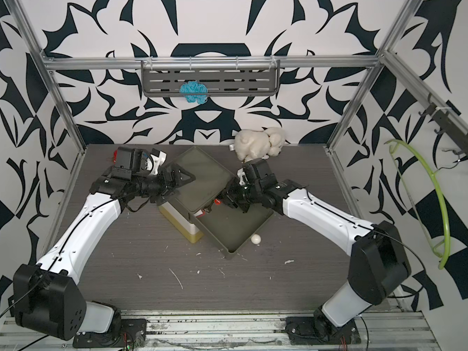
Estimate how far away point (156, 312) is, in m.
0.805
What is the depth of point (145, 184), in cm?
66.4
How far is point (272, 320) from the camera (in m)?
0.784
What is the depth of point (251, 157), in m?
1.089
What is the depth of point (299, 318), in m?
0.768
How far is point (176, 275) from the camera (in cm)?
86.0
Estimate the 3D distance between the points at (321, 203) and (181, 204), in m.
0.378
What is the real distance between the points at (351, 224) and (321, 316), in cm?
31.7
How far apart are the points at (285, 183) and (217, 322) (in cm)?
46.1
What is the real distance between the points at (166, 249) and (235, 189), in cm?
33.9
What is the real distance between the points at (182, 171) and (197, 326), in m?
0.455
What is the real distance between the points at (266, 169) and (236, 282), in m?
0.408
